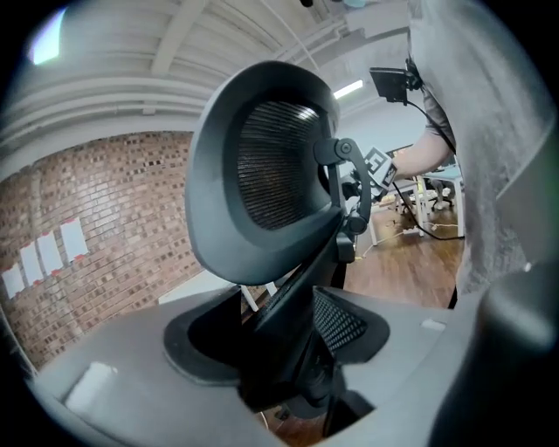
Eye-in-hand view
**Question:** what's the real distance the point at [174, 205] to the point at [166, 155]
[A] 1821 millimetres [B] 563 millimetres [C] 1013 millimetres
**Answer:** B

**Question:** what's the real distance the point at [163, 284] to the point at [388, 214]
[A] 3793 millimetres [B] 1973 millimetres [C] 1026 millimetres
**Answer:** A

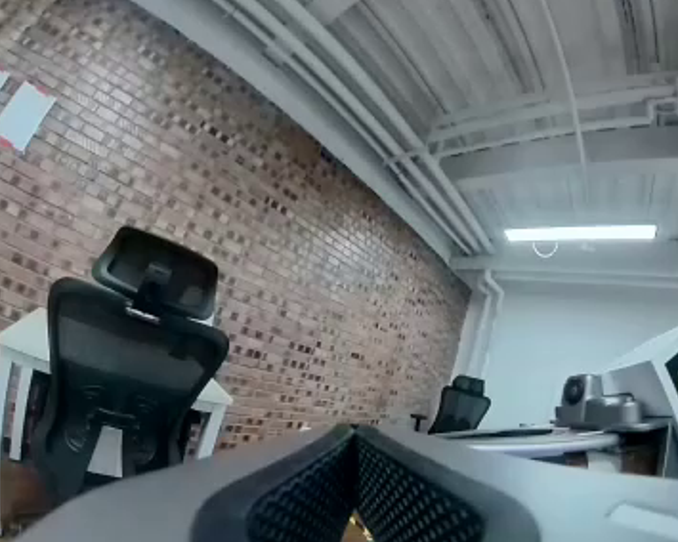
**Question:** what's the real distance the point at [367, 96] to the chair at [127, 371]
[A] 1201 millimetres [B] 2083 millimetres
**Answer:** B

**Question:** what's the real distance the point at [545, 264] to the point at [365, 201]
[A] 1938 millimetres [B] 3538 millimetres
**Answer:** A

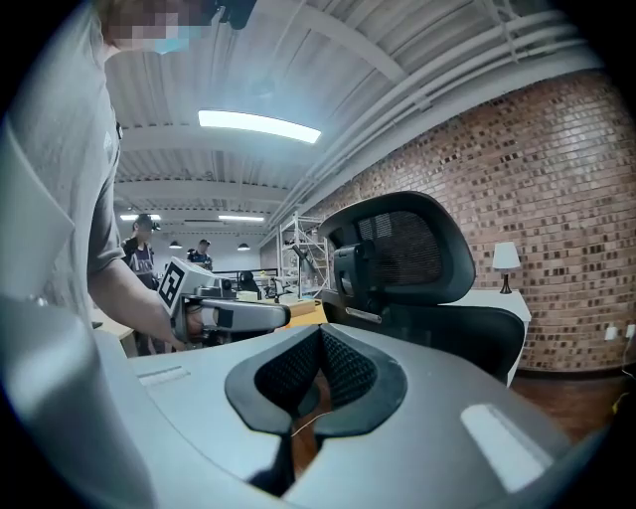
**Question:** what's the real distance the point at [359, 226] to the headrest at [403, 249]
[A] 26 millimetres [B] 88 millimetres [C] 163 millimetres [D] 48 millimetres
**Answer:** B

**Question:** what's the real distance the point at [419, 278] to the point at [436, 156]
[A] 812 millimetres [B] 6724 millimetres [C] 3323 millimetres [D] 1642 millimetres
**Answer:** D

